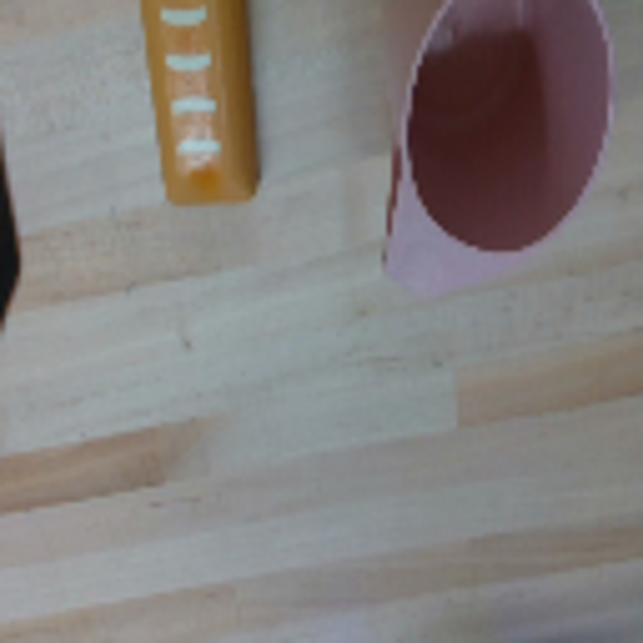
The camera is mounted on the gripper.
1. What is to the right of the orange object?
A pink cup-like container.
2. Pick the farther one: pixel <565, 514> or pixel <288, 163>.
Pixel <565, 514> is further.
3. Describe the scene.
A light wooden surface made of joined strips fills most of the view. Near the top are an orange-brown bar-shaped object with pale stripes and a pink, open container like a cup. Part of something black shows at the left edge.
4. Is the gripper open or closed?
Can't tell; the gripper isn't clearly visible.
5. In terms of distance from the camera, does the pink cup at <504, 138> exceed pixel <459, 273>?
yes
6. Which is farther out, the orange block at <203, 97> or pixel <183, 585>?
My answer is pixel <183, 585>.
